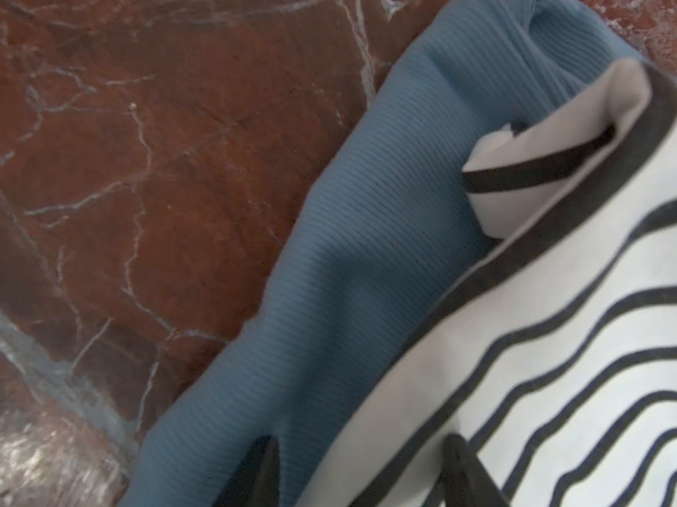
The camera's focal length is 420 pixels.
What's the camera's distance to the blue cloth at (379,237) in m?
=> about 0.103 m
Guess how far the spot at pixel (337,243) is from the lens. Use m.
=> about 0.100 m
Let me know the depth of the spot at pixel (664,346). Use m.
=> about 0.091 m
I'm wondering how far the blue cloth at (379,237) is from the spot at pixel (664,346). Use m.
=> about 0.067 m
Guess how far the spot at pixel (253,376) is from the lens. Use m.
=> about 0.098 m
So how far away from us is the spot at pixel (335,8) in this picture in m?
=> about 0.116 m
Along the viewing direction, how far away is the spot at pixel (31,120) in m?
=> about 0.101 m
